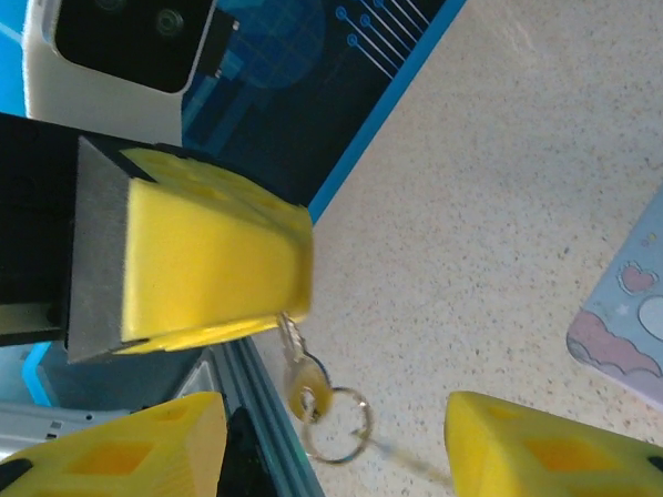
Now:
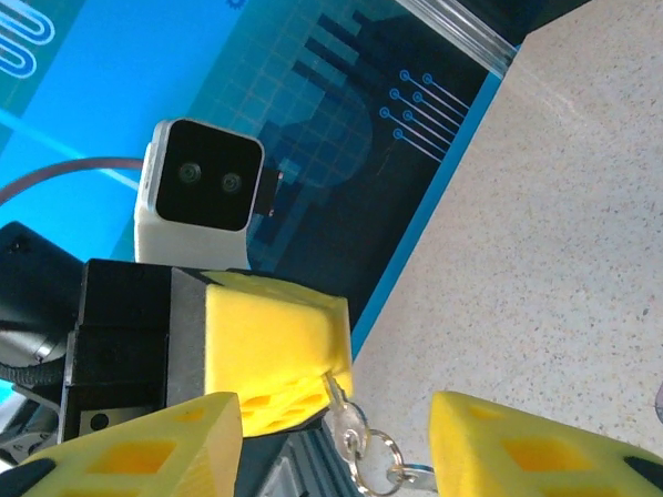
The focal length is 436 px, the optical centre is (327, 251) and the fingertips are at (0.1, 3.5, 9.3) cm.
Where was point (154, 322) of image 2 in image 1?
[52, 202]
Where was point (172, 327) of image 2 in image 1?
[78, 219]
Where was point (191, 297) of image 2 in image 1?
[107, 188]
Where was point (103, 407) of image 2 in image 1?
out of view
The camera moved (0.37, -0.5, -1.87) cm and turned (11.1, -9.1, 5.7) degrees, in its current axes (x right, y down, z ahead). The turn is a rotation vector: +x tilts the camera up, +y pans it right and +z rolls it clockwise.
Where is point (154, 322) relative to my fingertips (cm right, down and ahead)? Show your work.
In image 1: (52, 202)
Lens distortion: small, but the parallax is too slight for a reliable depth
Depth by eye ≈ 16.1 cm
Right of the camera = (x - centre x) * depth / focal length = (154 - 327) * 16.1 / 436 = -6.4 cm
Down from the camera = (y - centre y) * depth / focal length = (322 - 251) * 16.1 / 436 = 2.6 cm
From the fingertips = (right, down, depth) - fingertips = (-6.4, 2.6, 16.1) - (0.1, 3.5, 9.3) = (-6.5, -0.9, 6.8) cm
Would closing now pinch that exact spot? no
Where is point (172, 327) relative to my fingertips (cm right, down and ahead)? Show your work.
In image 1: (78, 219)
Lens distortion: small
Without the rotation = (78, 219) rotated by (-11.1, 9.1, -5.7) degrees = (163, 323)
Shift in x = 163 - 172 = -9 px, too small to triangulate
Depth by eye ≈ 14.3 cm
Right of the camera = (x - centre x) * depth / focal length = (172 - 327) * 14.3 / 436 = -5.1 cm
Down from the camera = (y - centre y) * depth / focal length = (327 - 251) * 14.3 / 436 = 2.5 cm
From the fingertips = (right, down, depth) - fingertips = (-5.1, 2.5, 14.3) - (0.1, 3.5, 9.3) = (-5.2, -1.0, 5.0) cm
Would closing now pinch that exact spot? no
